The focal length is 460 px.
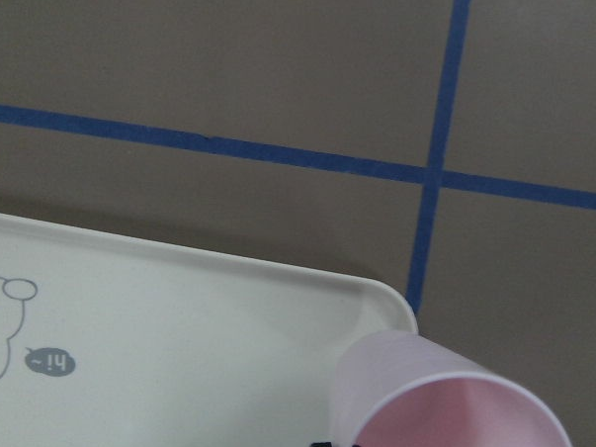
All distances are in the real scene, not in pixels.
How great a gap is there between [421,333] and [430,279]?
3.3cm

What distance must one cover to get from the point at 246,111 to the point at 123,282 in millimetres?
120

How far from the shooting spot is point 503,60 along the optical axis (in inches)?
10.58

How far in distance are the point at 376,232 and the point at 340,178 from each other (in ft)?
0.125

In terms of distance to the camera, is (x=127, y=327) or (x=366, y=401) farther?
(x=127, y=327)

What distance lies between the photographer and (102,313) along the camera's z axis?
263mm

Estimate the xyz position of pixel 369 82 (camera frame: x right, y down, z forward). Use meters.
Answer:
(0.041, -0.082, 0.267)

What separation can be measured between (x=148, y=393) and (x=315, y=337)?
0.332 feet

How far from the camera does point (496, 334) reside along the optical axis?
275 millimetres

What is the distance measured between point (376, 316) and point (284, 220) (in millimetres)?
77

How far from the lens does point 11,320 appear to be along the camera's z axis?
26.1 cm

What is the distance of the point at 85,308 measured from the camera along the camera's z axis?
0.861ft

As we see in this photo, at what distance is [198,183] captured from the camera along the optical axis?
265mm

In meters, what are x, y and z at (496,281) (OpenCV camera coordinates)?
(0.119, 0.035, 0.273)

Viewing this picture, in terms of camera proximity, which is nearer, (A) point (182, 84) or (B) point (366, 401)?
(B) point (366, 401)

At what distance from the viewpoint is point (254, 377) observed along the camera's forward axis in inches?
10.49

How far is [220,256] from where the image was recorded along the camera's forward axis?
0.259 metres

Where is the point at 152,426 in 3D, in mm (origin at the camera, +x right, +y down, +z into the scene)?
(-84, 117, 266)

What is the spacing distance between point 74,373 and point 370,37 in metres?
0.257

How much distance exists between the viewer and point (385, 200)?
10.60 inches
